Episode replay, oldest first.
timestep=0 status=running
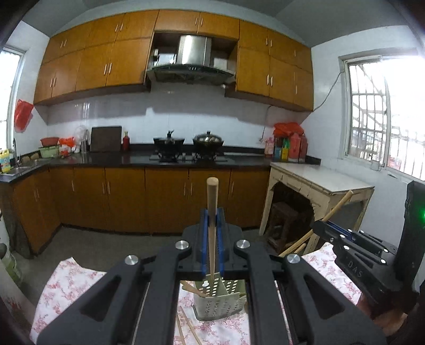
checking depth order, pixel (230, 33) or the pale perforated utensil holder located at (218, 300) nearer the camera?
The pale perforated utensil holder located at (218, 300)
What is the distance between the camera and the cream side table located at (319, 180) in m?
0.98 meters
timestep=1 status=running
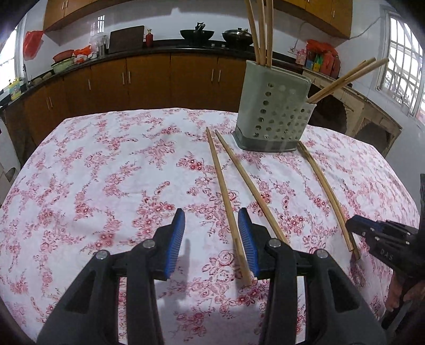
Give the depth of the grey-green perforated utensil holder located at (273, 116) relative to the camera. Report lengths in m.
0.23 meters
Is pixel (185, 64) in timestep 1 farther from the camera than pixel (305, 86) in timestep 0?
No
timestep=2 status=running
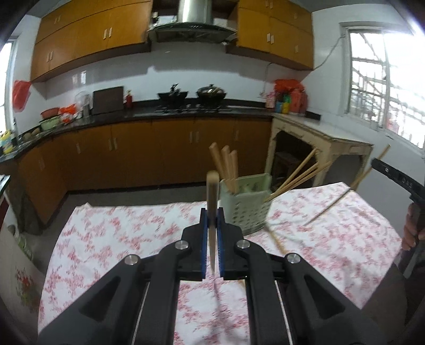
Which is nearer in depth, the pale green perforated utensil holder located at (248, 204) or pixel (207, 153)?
The pale green perforated utensil holder located at (248, 204)
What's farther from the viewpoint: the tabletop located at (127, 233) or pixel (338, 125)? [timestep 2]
Pixel (338, 125)
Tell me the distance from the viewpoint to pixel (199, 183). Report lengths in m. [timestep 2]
1.73 meters
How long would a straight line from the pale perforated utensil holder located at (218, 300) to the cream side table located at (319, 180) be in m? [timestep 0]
1.06 meters
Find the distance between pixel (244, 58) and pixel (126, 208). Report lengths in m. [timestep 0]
1.91 meters
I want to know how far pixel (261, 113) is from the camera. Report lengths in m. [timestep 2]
1.55 meters
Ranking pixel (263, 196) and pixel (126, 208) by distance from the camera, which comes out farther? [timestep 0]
Pixel (263, 196)
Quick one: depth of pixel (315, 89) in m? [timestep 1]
1.13 meters
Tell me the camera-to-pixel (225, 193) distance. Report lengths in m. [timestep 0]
1.52 meters
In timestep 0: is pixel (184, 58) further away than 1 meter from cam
Yes
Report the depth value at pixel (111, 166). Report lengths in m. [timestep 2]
1.36 meters
